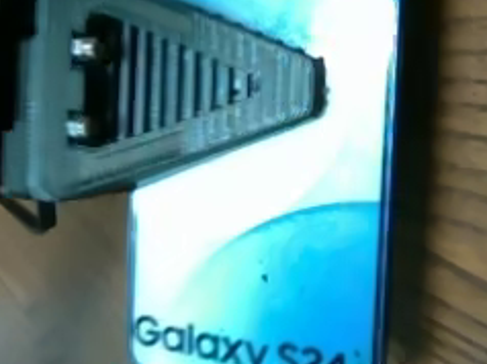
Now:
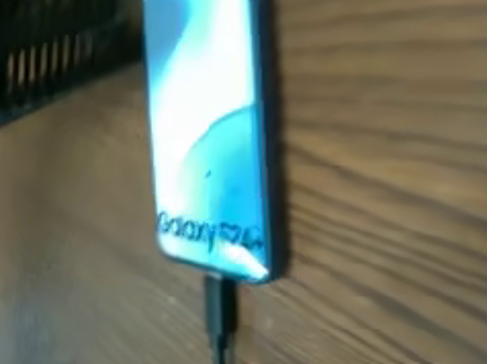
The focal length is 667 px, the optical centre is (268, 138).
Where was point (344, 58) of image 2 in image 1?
[483, 151]
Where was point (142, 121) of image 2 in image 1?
hidden
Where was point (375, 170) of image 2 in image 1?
out of view
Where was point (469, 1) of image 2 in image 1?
out of view
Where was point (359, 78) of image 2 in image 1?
out of view
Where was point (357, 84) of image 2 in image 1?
out of view
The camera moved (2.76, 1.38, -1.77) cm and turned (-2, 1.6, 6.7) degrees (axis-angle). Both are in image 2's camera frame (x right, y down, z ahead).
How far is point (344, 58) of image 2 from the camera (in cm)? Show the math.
Match in image 1: (483, 151)
Lens distortion: small
Without the rotation = (483, 151) rotated by (2, -1.6, -6.7) degrees = (461, 104)
Disparity in x = 461 - 344 = 117 px
Pixels from centre = 461 - 268 = 193 px
Depth = (focal length * move right - pixels from centre * move ahead) / disparity = (667 * 2.76 - 193 * (-1.77)) / 117 = (1840.92 - (-341.61)) / 117 = 2182.53 / 117 = 18.7 cm
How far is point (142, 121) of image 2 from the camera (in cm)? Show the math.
Match in image 1: hidden, so can't triangulate
Estimated depth ~ 28.4 cm
